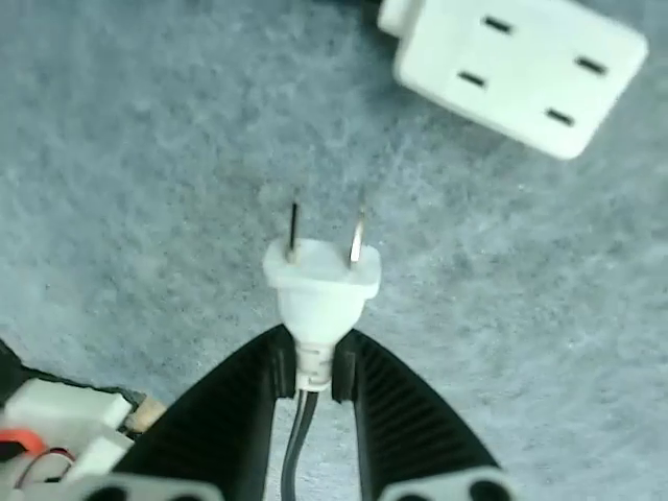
Looking at this photo, what's the depth of the white plug at x=317, y=282? A rough figure will do. Answer: About 0.10 meters
dist the carpet at x=125, y=157 to the surface at x=565, y=282? A rough figure will do. Answer: About 0.15 meters
From where this photo was taken, how far away is the outlet block at x=522, y=68? A rough figure will do. Answer: About 0.11 meters
How far away does the surface at x=21, y=364 sit from the point where this was shot? A rough figure will do. Answer: About 0.24 meters
